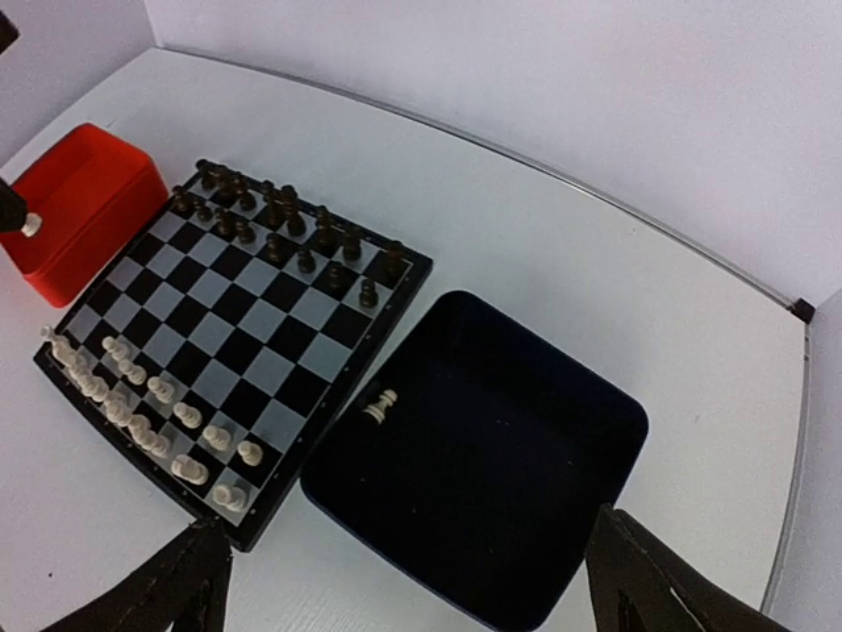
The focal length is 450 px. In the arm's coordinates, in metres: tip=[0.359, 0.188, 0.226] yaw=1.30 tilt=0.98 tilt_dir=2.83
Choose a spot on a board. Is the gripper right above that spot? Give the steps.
Board: at (261, 345)
Where the gripper would land: (396, 552)
Offset right in the image ≈ -0.108 m
Offset up in the image ≈ 0.156 m
Image right, in the arm's axes = (cos(yaw), sin(yaw)) = (cos(1.30), sin(1.30)) = (0.267, 0.964)
Image up, in the arm's axes = (-sin(yaw), cos(yaw)) = (-0.964, 0.267)
Move = offset right * image right + offset up * image up = -0.108 * (0.267, 0.964) + 0.156 * (-0.964, 0.267) = (-0.179, -0.062) m
Target = tip + move = (0.359, 0.188) + (-0.179, -0.062) = (0.180, 0.126) m
Distance to move = sqrt((-0.179)^2 + (-0.062)^2) = 0.189 m
Lined up (within 0.02 m)? 0.189 >= 0.02, so no
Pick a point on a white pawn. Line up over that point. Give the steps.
White pawn: at (250, 450)
Where the gripper would land: (396, 552)
Offset right in the image ≈ -0.099 m
Offset up in the image ≈ 0.065 m
Image right, in the arm's axes = (cos(yaw), sin(yaw)) = (cos(1.30), sin(1.30)) = (0.267, 0.964)
Image up, in the arm's axes = (-sin(yaw), cos(yaw)) = (-0.964, 0.267)
Move = offset right * image right + offset up * image up = -0.099 * (0.267, 0.964) + 0.065 * (-0.964, 0.267) = (-0.089, -0.078) m
Target = tip + move = (0.359, 0.188) + (-0.089, -0.078) = (0.270, 0.110) m
Distance to move = sqrt((-0.089)^2 + (-0.078)^2) = 0.118 m
Lined up to begin with (within 0.02 m)? 0.118 >= 0.02, so no
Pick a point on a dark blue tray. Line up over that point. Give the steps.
Dark blue tray: at (478, 487)
Where the gripper would land: (396, 552)
Offset right in the image ≈ 0.061 m
Offset up in the image ≈ 0.046 m
Image right, in the arm's axes = (cos(yaw), sin(yaw)) = (cos(1.30), sin(1.30)) = (0.267, 0.964)
Image up, in the arm's axes = (-sin(yaw), cos(yaw)) = (-0.964, 0.267)
Move = offset right * image right + offset up * image up = 0.061 * (0.267, 0.964) + 0.046 * (-0.964, 0.267) = (-0.028, 0.071) m
Target = tip + move = (0.359, 0.188) + (-0.028, 0.071) = (0.331, 0.259) m
Distance to move = sqrt((-0.028)^2 + 0.071^2) = 0.076 m
Lined up to begin with (within 0.02 m)? 0.076 >= 0.02, so no
